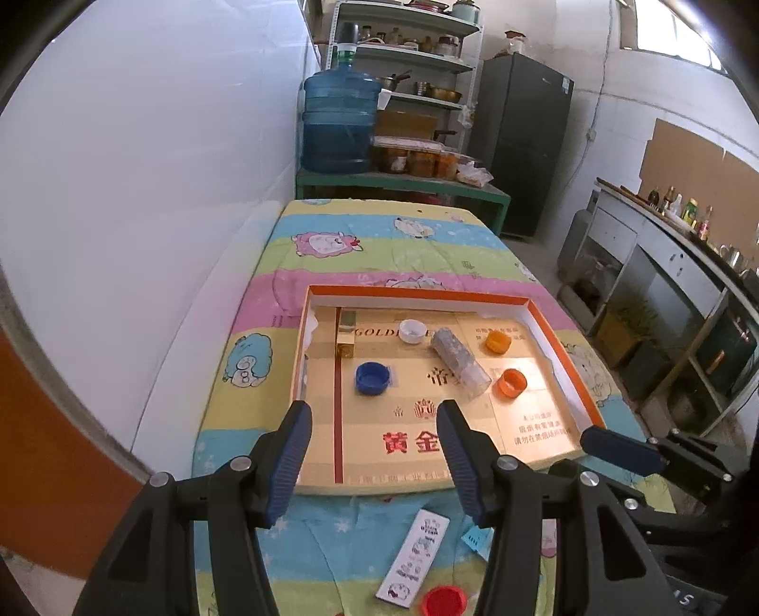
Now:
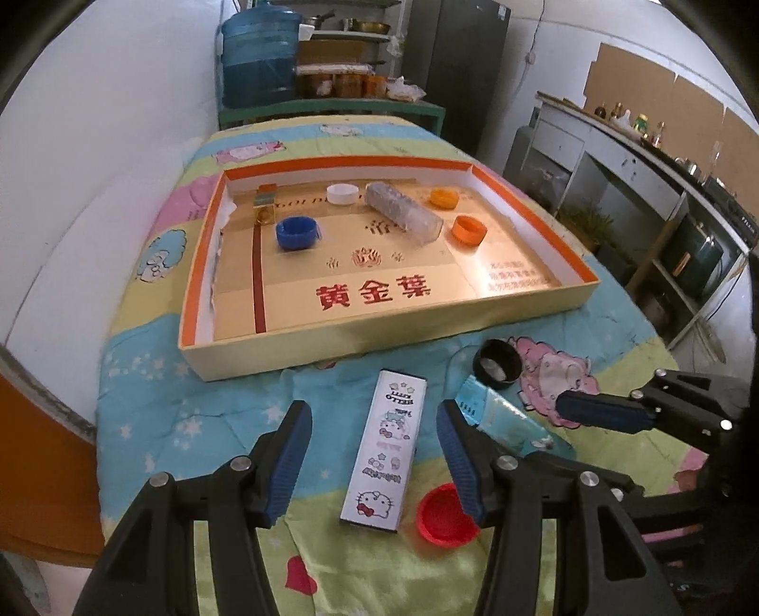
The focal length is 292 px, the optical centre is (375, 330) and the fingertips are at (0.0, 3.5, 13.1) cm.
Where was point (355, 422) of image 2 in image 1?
[397, 539]
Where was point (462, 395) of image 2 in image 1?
[471, 531]
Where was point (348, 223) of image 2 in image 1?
[414, 369]
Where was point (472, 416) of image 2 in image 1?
[475, 546]
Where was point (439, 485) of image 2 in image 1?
[442, 585]
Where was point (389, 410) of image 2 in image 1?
[421, 536]
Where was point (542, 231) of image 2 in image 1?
[572, 378]
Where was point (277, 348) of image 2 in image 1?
[351, 483]
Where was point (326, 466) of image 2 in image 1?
[372, 564]
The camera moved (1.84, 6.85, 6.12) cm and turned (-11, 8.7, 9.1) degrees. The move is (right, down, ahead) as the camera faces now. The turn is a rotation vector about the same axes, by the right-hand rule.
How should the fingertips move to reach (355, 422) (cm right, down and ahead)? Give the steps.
In image 1: (397, 539)
Lens distortion: too large to triangulate
Depth ~ 13.6 cm
Right of the camera = (x - centre x) * depth / focal length = (355 - 375) * 13.6 / 292 = -0.9 cm
Down from the camera = (y - centre y) * depth / focal length = (422 - 330) * 13.6 / 292 = 4.3 cm
From the fingertips = (right, down, depth) - fingertips = (-0.9, 4.3, 13.6) - (0.0, 3.5, 13.1) = (-0.9, 0.8, 0.5) cm
Would the fingertips close on that exact spot? maybe
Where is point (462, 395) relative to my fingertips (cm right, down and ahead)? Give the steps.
In image 1: (471, 531)
Lens distortion: too large to triangulate
Depth ~ 14.3 cm
Right of the camera ~ 4.5 cm
Down from the camera ~ 3.4 cm
From the fingertips = (right, down, depth) - fingertips = (4.5, 3.4, 14.3) - (0.0, 3.5, 13.1) = (4.5, -0.1, 1.2) cm
Would the fingertips close on that exact spot? maybe
